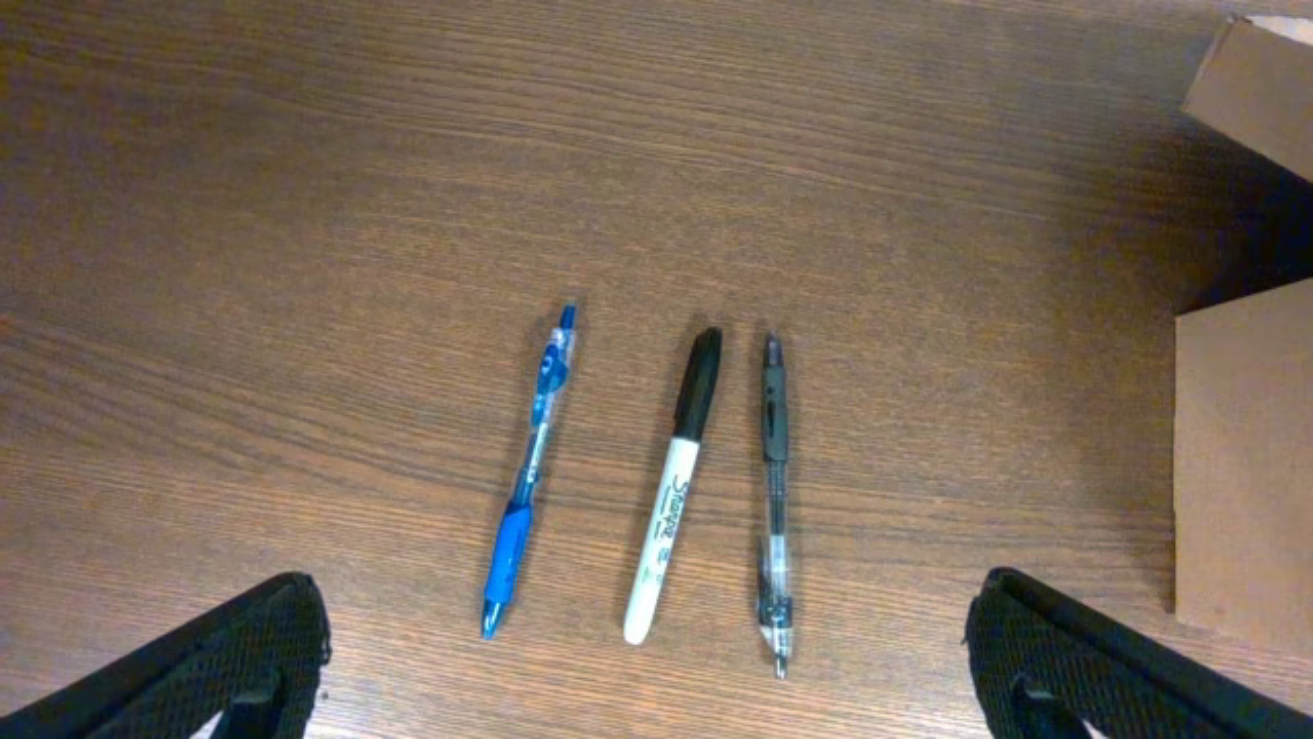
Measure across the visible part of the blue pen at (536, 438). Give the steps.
Actual span ≈ 14.4 cm
Opposite edges: (487, 638), (570, 305)
Span in the image = √((570 - 487)² + (638 - 305)²) = 343 px
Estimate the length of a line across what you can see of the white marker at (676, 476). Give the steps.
Actual span ≈ 13.5 cm
Opposite edges: (636, 642), (712, 329)
Span in the image = √((712 - 636)² + (642 - 329)²) = 322 px
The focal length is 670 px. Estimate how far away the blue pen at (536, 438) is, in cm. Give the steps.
Depth = focal length × actual span / span in the image = 670 × 14.4 / 343 = 28.1 cm
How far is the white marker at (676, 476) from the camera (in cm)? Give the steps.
Depth = focal length × actual span / span in the image = 670 × 13.5 / 322 = 28.1 cm
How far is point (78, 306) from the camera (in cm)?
30.1
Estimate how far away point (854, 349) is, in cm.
29.9
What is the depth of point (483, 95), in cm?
31.7
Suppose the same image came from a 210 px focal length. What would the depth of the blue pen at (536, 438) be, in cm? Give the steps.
Depth = focal length × actual span / span in the image = 210 × 14.4 / 343 = 8.8 cm
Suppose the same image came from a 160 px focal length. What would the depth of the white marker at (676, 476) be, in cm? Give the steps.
Depth = focal length × actual span / span in the image = 160 × 13.5 / 322 = 6.7 cm
